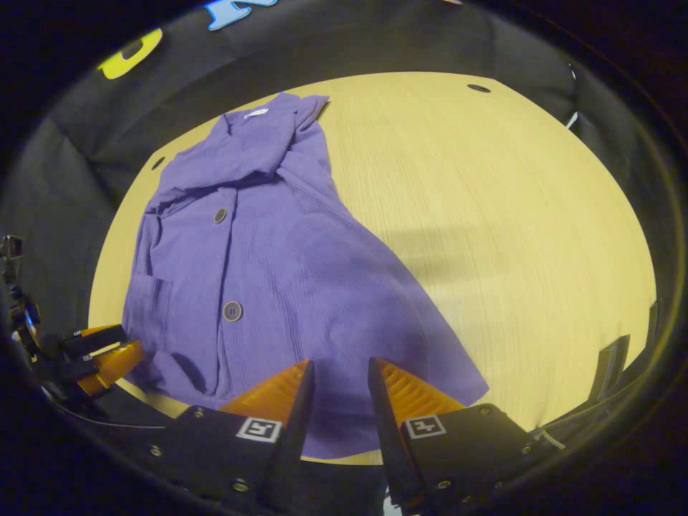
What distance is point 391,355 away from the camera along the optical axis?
13.2 cm

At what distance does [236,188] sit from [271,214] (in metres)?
0.080

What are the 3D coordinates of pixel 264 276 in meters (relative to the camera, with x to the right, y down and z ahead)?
(-0.066, 0.017, 0.182)

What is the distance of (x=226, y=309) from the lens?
0.576 feet

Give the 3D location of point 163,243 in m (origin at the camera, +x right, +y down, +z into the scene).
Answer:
(-0.240, -0.024, 0.237)

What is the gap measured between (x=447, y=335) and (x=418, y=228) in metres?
0.097

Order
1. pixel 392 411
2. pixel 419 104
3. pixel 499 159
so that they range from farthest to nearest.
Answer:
pixel 419 104 > pixel 499 159 > pixel 392 411

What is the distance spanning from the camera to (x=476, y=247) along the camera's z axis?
161mm

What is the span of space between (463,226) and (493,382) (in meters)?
0.141

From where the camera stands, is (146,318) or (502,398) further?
(146,318)

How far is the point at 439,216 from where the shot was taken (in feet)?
0.588

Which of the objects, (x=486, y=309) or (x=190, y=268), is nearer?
(x=486, y=309)

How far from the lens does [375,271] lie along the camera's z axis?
15.3cm

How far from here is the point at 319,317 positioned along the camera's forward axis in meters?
0.155

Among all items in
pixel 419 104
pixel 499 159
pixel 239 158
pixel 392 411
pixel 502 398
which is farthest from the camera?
pixel 419 104

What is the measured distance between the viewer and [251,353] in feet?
0.505

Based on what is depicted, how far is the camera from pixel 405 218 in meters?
0.186

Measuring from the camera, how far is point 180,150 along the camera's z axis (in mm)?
456

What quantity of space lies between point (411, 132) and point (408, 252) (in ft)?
0.637

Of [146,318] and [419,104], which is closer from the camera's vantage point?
[146,318]

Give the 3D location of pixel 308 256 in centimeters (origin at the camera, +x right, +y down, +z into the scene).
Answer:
(-2.7, -0.1, 17.3)

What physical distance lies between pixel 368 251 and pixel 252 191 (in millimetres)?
159

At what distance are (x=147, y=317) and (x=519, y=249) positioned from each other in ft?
1.212
